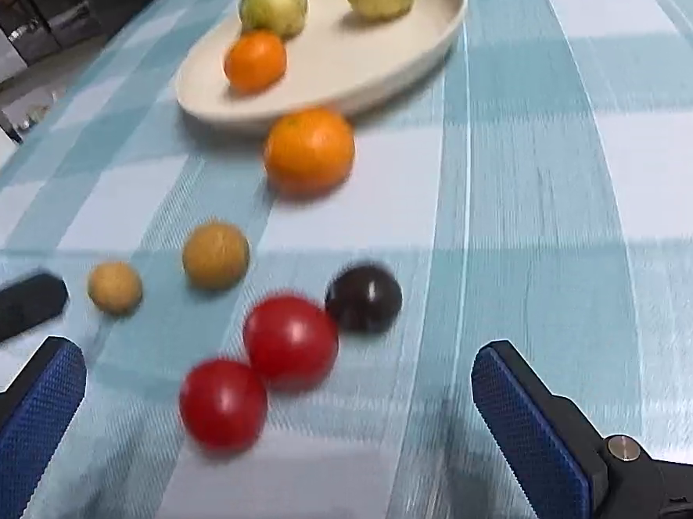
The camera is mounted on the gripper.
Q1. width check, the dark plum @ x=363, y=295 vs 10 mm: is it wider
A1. Yep

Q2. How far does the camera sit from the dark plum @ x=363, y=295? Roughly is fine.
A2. 6 in from the camera.

